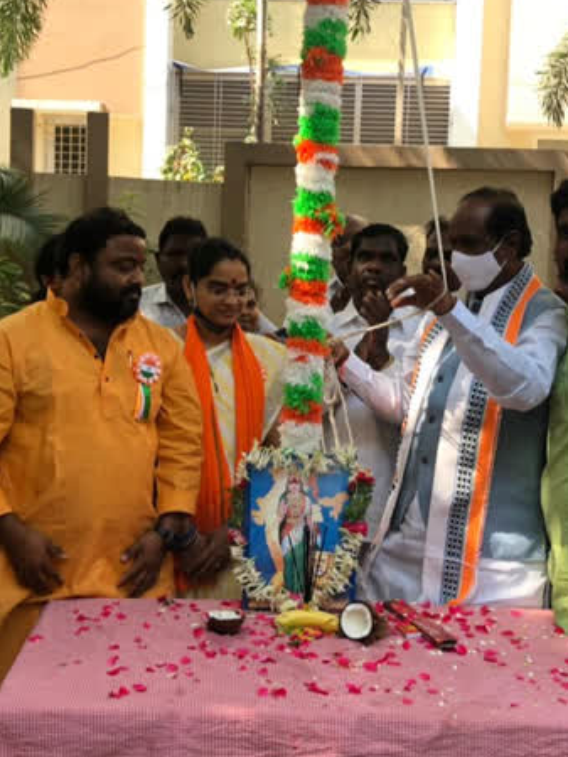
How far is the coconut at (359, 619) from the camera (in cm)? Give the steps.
Endpoints: (357, 601), (357, 642)
True span ≈ 10.6 cm
Apparent span = 642 - 601 = 41 px
Focal length ≈ 1140 px
Distance from the camera = focal length * true span / apparent span = 1140 * 10.6 / 41 = 294.7 cm
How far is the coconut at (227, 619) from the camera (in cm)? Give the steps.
Endpoints: (205, 621), (244, 621)
True span ≈ 10.2 cm
Apparent span = 244 - 205 = 39 px
Distance from the camera = focal length * true span / apparent span = 1140 * 10.2 / 39 = 298.2 cm
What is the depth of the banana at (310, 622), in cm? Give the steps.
Endpoints: (274, 620), (339, 620)
True span ≈ 17.0 cm
Apparent span = 339 - 274 = 65 px
Distance from the camera = focal length * true span / apparent span = 1140 * 17.0 / 65 = 298.2 cm
